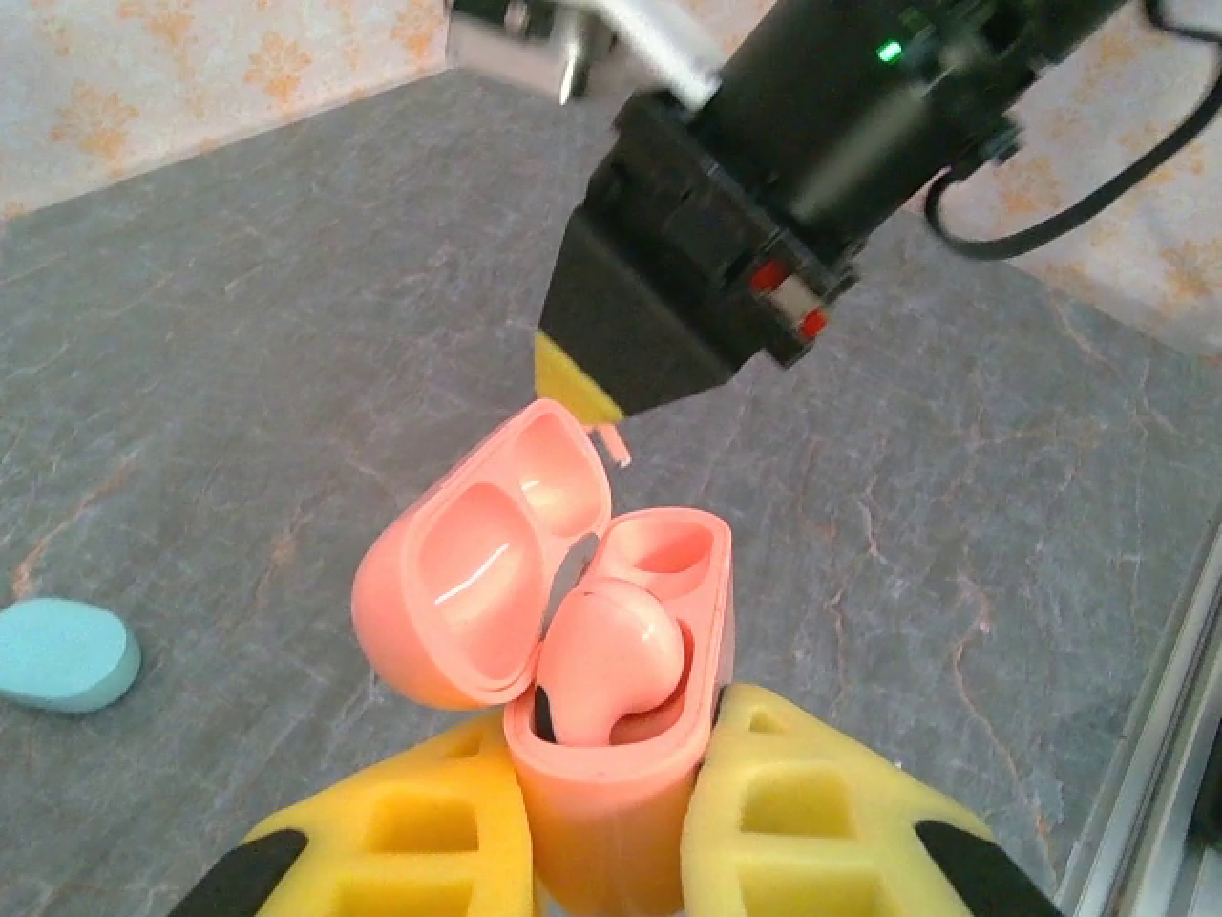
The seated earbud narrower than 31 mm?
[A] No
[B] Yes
B

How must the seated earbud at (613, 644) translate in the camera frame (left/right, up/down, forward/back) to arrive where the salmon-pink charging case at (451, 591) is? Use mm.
Left 17 mm, up 4 mm and forward 6 mm.

